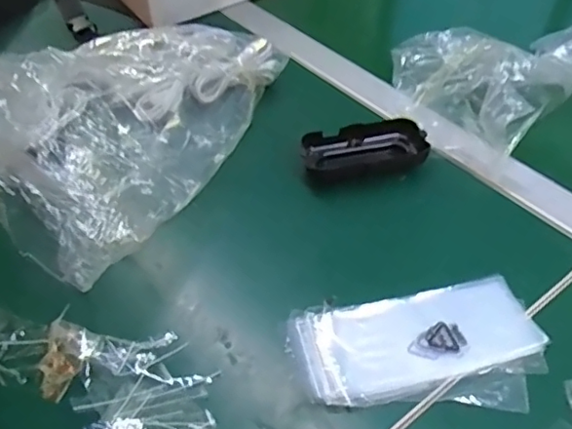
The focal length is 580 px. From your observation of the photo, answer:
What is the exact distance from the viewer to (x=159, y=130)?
0.57 metres

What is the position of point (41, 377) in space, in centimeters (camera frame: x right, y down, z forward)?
(-17.3, 11.6, 39.8)

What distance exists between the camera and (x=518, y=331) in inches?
16.31

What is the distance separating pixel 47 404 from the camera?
15.15 inches

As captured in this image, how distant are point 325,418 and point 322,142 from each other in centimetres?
25.5

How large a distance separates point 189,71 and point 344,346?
0.32m

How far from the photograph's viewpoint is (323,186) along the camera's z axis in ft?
1.70

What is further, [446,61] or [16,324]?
[446,61]

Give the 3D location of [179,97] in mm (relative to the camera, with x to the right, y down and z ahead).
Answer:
(-107, -117, 582)

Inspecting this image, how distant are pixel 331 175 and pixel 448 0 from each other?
6.461ft

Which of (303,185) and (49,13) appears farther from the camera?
(49,13)

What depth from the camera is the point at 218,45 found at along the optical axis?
56.4cm

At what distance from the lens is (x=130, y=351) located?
0.41 meters

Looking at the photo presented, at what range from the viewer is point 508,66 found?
51.5cm

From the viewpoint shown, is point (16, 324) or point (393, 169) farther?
point (393, 169)

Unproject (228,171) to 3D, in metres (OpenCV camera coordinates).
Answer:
(-0.052, -0.039, 0.521)

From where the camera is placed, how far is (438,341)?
414 millimetres

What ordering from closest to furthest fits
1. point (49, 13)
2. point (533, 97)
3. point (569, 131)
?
point (533, 97), point (569, 131), point (49, 13)

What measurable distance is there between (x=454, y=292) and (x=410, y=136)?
168mm

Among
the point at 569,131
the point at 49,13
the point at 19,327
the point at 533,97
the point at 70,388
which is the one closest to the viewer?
the point at 70,388

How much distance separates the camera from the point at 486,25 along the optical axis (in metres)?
2.22

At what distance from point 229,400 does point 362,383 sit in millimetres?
90

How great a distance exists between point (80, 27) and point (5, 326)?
413 mm
